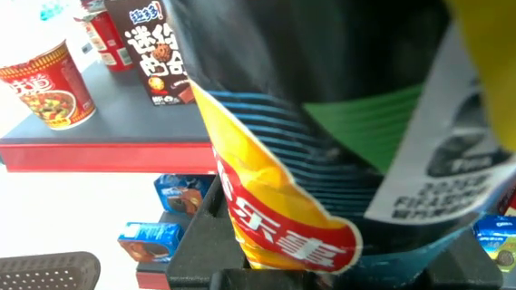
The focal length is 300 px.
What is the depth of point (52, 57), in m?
0.352
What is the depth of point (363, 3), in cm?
3.0
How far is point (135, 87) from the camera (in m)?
0.461
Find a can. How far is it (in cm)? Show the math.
Location: (43, 80)
Edge pixels: (32, 59), (64, 128)
Size in the image = sqrt((64 - 32)^2 + (128 - 59)^2) = 76 px
Actual size ≈ 9.0 cm
Distance = focal length * actual size / size in the image = 300 * 9.0 / 76 = 35.5 cm
